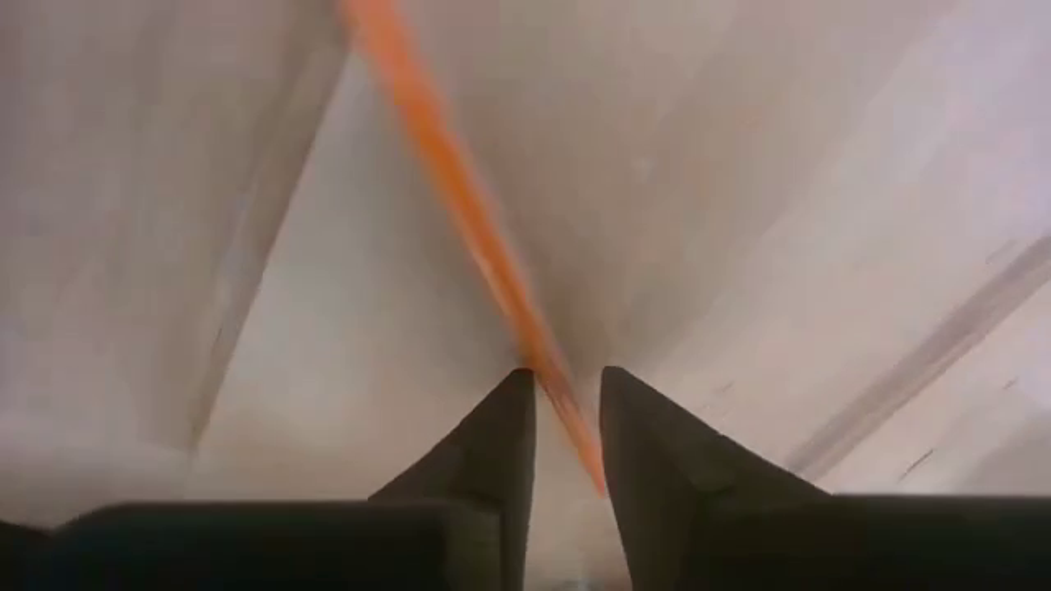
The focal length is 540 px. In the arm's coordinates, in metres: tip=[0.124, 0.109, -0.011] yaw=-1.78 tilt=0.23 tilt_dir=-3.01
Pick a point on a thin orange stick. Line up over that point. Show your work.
Thin orange stick: pixel (465, 214)
Going straight down, the gripper lands at: (569, 379)
Gap right in the image: about -0.019 m
Gap up in the image: about 0.039 m
Image right, in the arm's axes = (cos(yaw), sin(yaw)) = (cos(-1.78), sin(-1.78)) = (-0.208, -0.978)
Image up, in the arm's axes = (-sin(yaw), cos(yaw)) = (0.978, -0.208)
Move = gap right * image right + gap up * image up = -0.019 * (-0.208, -0.978) + 0.039 * (0.978, -0.208) = (0.042, 0.010) m
Goal = tip + move = (0.124, 0.109) + (0.042, 0.010) = (0.166, 0.119) m
Distance to move = sqrt(0.042^2 + 0.010^2) = 0.043 m
Already lined up (within 0.02 m)? 0.043 >= 0.02, so no
